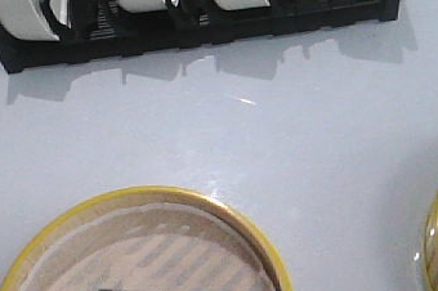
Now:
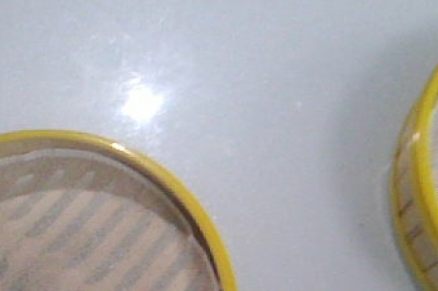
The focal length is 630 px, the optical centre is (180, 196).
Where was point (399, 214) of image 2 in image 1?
[427, 268]
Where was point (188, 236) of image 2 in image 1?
[260, 272]
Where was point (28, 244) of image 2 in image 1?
[138, 273]
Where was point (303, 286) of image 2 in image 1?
out of view
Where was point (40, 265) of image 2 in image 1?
[146, 289]
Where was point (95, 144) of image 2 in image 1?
[194, 198]
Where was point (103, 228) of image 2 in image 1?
[195, 265]
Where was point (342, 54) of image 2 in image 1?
[386, 149]
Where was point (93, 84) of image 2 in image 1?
[192, 163]
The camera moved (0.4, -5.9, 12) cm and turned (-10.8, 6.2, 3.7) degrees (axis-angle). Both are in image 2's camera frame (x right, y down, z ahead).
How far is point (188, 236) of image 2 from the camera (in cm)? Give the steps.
Same point in image 1: (260, 272)
Lens distortion: small
Without the rotation = (260, 272) rotated by (10.8, -6.2, -3.7) degrees = (192, 150)
Parallax in y = 150 - 236 = -86 px
Pixels from centre = 150 - 196 = -46 px
Depth = (focal length * move down - pixels from centre * move ahead) / parallax = (630 * (-5.9) - (-46) * 12) / (-86) = (-3717 - (-552)) / (-86) = -3165 / (-86) = 36.8 cm
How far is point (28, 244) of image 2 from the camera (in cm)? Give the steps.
Same point in image 1: (138, 273)
Lens distortion: small
Without the rotation = (138, 273) rotated by (10.8, -6.2, -3.7) degrees = (70, 159)
Parallax in y = 159 - 244 = -85 px
Pixels from centre = 159 - 196 = -37 px
Depth = (focal length * move down - pixels from centre * move ahead) / parallax = (630 * (-5.9) - (-37) * 12) / (-85) = (-3717 - (-444)) / (-85) = -3273 / (-85) = 38.5 cm
